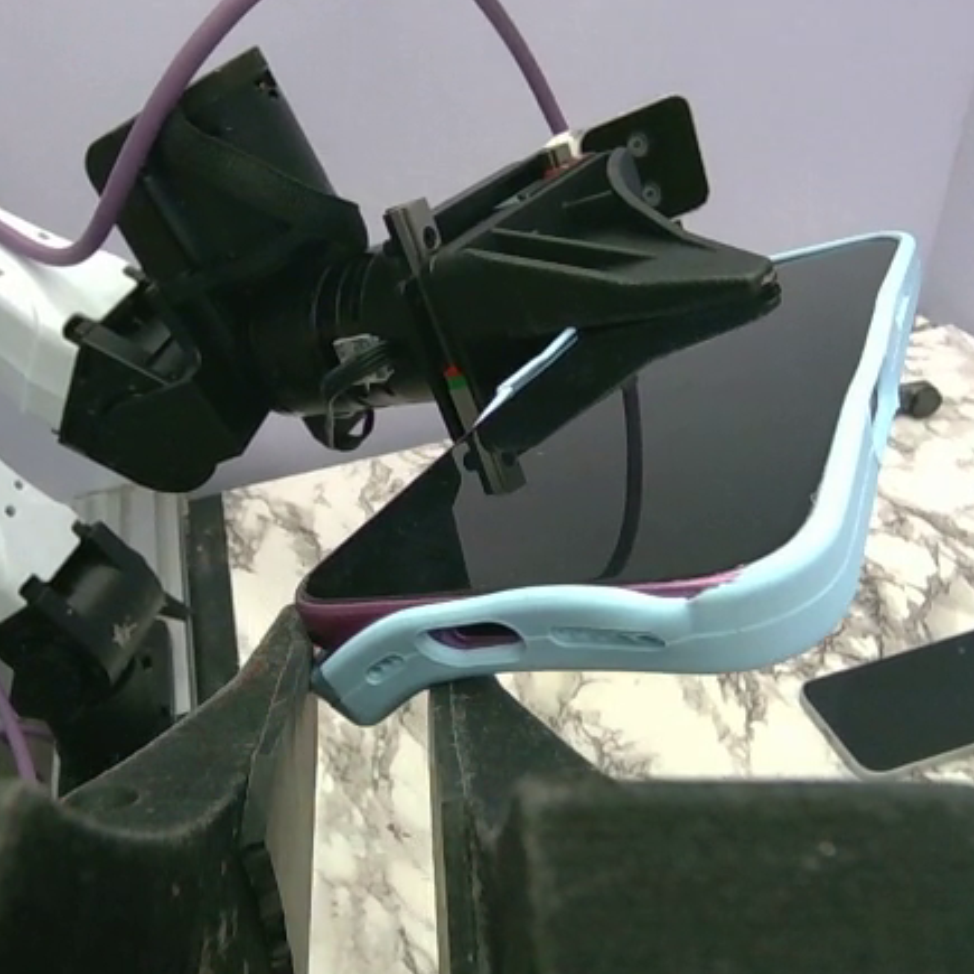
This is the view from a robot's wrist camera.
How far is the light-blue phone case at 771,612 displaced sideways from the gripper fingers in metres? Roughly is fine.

Right: 0.04 metres

